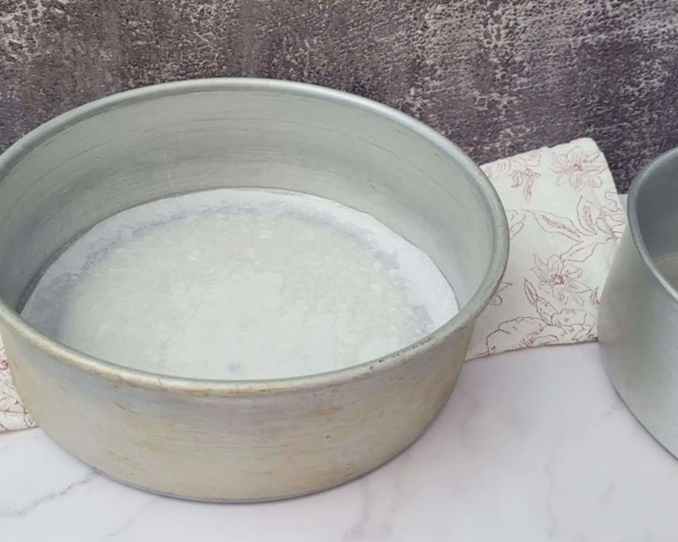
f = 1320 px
Give me the range from the camera to the floral patterned cloth located at (552,246). Answer in cm. Answer in a sentence.
The distance from the camera to the floral patterned cloth located at (552,246) is 65.8 cm.
